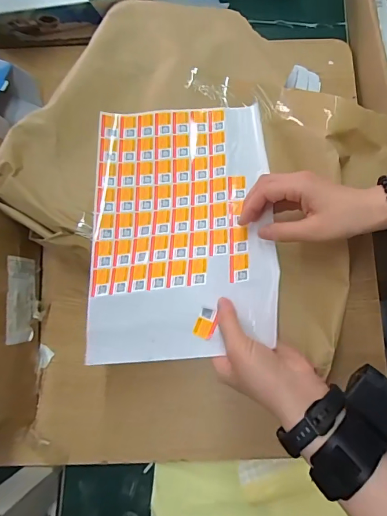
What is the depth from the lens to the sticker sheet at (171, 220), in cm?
43.1
